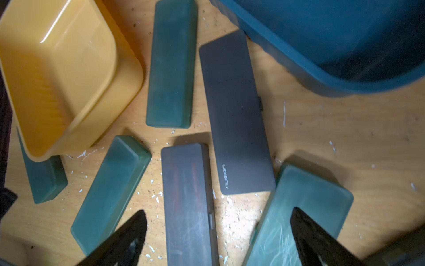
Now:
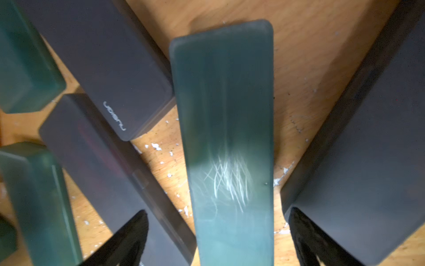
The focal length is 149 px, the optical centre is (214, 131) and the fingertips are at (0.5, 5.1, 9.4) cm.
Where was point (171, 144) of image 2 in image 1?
[242, 207]
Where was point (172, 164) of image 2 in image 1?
[234, 220]
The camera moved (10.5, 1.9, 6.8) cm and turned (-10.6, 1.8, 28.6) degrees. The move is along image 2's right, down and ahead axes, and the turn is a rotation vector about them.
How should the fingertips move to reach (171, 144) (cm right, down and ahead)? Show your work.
In image 1: (242, 207)
Lens distortion: small
Corrected for the turn = (242, 207) rotated by (10.6, -1.8, -28.6) degrees = (260, 156)
Disparity in x = 260 - 171 = 89 px
Pixels from centre = 260 - 214 = 46 px
Depth = (focal length * move right - pixels from centre * move ahead) / disparity = (149 * 10.5 - 46 * 6.8) / 89 = (1564.5 - 312.8) / 89 = 1251.7 / 89 = 14.1 cm
Right of the camera = (x - centre x) * depth / focal length = (171 - 214) * 14.1 / 149 = -4.1 cm
Down from the camera = (y - centre y) * depth / focal length = (144 - 131) * 14.1 / 149 = 1.2 cm
From the fingertips = (right, down, depth) - fingertips = (-4.1, 1.2, 14.1) - (0.5, 5.1, 9.4) = (-4.6, -3.9, 4.7) cm
Is that point where the fingertips would close? no
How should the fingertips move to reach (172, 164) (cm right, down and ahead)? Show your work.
In image 1: (234, 220)
Lens distortion: small
Corrected for the turn = (234, 220) rotated by (10.6, -1.8, -28.6) degrees = (258, 169)
Disparity in x = 258 - 172 = 86 px
Pixels from centre = 258 - 214 = 44 px
Depth = (focal length * move right - pixels from centre * move ahead) / disparity = (149 * 10.5 - 44 * 6.8) / 86 = (1564.5 - 299.2) / 86 = 1265.3 / 86 = 14.7 cm
Right of the camera: about -4.2 cm
Down from the camera: about 3.0 cm
From the fingertips = (right, down, depth) - fingertips = (-4.2, 3.0, 14.7) - (0.5, 5.1, 9.4) = (-4.7, -2.1, 5.3) cm
Is that point where the fingertips would close? no
